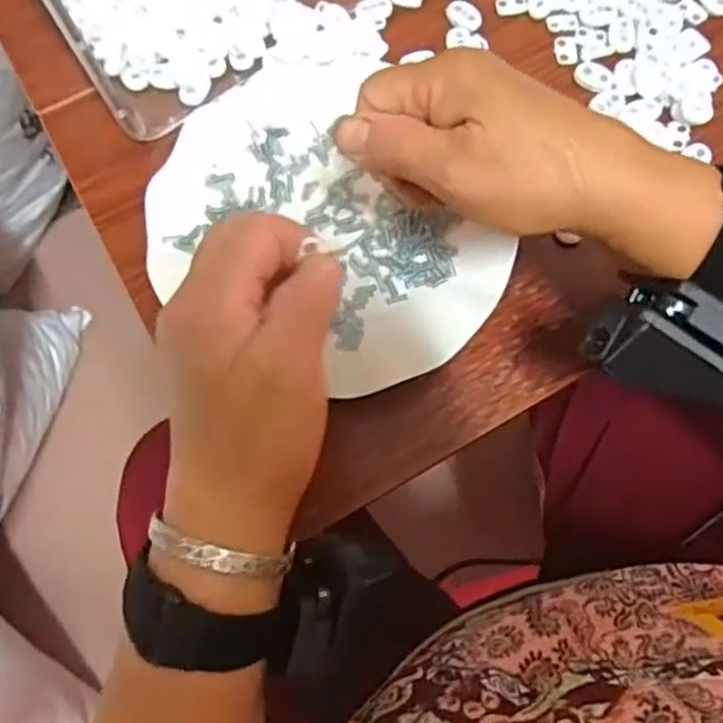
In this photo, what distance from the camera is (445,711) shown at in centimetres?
27.2

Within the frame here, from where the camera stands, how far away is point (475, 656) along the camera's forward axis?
1.003 ft

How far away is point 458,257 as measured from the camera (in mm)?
361

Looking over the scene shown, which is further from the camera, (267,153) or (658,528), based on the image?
(658,528)

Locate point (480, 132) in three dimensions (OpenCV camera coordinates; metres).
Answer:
(0.043, -0.083, 0.256)

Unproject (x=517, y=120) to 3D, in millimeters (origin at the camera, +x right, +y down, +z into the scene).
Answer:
(57, -88, 256)

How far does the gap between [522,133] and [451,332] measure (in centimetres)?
11.6

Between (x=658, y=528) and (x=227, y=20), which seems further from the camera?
(x=658, y=528)

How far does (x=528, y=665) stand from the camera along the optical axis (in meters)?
0.287

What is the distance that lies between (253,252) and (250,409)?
0.059 meters

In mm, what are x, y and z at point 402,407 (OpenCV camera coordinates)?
(20, 22, 352)

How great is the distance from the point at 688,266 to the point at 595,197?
0.045 metres

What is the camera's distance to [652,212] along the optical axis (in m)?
0.258

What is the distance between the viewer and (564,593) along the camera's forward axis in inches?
12.62

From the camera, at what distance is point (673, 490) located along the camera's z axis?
44.1 cm

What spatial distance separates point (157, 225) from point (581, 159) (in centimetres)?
21.3

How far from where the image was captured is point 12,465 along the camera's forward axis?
30.41 inches

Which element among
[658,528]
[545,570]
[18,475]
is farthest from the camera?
[18,475]

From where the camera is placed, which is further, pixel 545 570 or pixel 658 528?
pixel 545 570

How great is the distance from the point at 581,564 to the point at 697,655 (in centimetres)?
24.9

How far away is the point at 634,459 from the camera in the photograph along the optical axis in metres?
0.453

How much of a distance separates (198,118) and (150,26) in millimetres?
72

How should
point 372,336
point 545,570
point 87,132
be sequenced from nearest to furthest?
1. point 372,336
2. point 87,132
3. point 545,570
